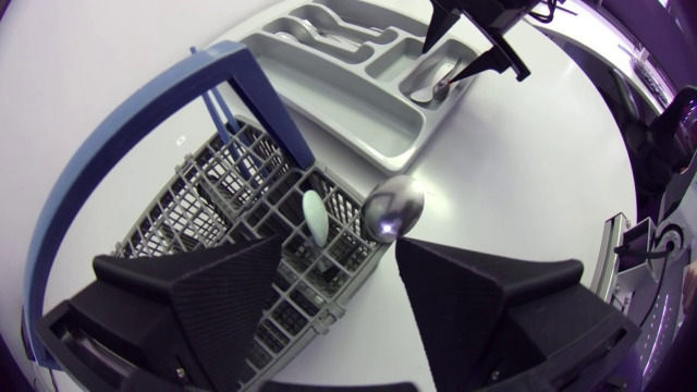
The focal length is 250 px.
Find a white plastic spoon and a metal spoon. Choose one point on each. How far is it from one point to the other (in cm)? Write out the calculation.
White plastic spoon: pixel (314, 218), depth ≈ 10.2 cm
Metal spoon: pixel (393, 207), depth ≈ 10.7 cm
Difference in the image plane ≈ 3.5 cm
Depth difference = 10.7 - 10.2 = 0.5 cm
Total distance = √(difference in the image plane² + depth difference²) = √(3.5² + 0.5²) = 3.5 cm
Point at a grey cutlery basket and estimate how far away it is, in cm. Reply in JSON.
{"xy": [196, 196], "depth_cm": 14.4}
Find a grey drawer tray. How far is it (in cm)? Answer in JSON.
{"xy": [359, 109], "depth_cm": 32.0}
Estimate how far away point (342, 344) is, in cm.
19.5
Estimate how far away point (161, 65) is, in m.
0.440
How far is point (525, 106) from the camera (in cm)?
30.1
